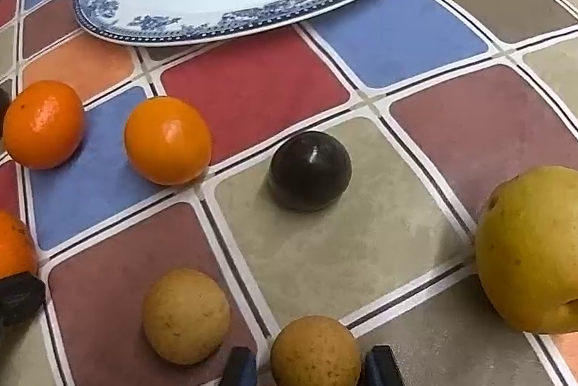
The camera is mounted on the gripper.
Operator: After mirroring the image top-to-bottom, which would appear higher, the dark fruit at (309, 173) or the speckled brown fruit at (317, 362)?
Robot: the speckled brown fruit
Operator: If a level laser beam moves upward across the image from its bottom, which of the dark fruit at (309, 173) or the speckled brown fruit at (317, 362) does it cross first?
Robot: the speckled brown fruit
